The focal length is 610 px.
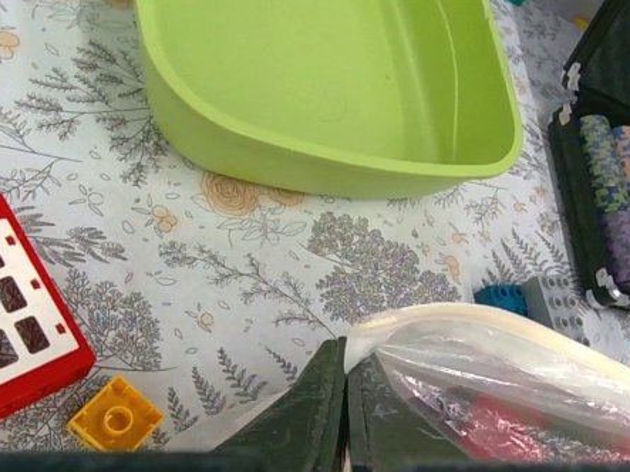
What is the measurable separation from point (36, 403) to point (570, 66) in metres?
0.536

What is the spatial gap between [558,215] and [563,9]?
333 mm

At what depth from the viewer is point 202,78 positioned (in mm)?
435

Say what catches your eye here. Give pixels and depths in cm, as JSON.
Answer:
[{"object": "yellow brick", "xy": [115, 415], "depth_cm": 29.8}]

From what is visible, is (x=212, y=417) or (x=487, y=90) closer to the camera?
(x=212, y=417)

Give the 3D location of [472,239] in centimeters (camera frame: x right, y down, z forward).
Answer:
(12.8, 0.3, 48.9)

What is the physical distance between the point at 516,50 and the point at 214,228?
0.424m

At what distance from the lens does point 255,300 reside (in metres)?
0.378

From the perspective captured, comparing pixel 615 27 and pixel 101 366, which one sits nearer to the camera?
pixel 101 366

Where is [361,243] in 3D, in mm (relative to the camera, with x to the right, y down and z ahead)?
(34, 6, 435)

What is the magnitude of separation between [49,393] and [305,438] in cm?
25.6

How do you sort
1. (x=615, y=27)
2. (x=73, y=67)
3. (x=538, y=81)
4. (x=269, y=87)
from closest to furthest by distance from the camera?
1. (x=73, y=67)
2. (x=269, y=87)
3. (x=615, y=27)
4. (x=538, y=81)

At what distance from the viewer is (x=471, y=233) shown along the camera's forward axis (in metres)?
0.491

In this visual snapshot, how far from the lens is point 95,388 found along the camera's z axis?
31.5cm

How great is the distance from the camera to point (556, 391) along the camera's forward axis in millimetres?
175

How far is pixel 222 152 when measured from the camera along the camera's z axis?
0.360m

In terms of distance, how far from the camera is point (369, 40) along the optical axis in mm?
535

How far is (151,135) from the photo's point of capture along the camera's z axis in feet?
1.306
